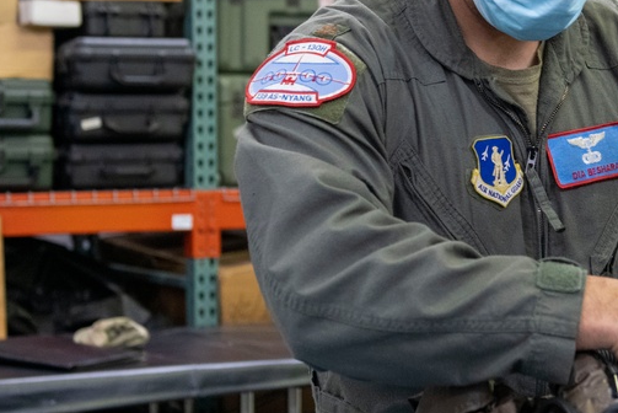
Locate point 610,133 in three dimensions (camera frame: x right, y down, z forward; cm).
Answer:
(39, -9, 165)

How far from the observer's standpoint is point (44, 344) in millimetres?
3417

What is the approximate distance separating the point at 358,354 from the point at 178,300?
3.07m

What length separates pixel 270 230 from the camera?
1.37 m

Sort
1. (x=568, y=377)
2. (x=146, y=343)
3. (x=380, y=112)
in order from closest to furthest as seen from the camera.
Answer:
(x=568, y=377)
(x=380, y=112)
(x=146, y=343)

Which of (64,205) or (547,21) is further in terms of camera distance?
(64,205)

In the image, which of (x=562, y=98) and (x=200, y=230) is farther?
(x=200, y=230)

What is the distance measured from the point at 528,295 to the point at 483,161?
343mm

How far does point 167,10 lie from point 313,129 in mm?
2755

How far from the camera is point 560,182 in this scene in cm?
160

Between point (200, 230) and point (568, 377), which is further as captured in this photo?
point (200, 230)

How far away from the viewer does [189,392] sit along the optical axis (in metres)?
3.18

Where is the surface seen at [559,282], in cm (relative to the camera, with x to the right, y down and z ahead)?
(25, 8, 127)

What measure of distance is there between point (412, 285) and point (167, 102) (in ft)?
9.13

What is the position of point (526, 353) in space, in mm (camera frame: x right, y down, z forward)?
(215, 145, 1263)

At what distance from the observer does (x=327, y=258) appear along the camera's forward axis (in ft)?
4.30

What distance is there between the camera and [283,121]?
146 centimetres

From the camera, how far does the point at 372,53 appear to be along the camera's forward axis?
157cm

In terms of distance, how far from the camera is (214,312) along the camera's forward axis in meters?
4.11

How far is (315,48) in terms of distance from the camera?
152 cm

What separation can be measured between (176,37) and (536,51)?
2562mm

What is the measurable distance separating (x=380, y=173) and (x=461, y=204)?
5.3 inches

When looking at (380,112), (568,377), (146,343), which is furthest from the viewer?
(146,343)
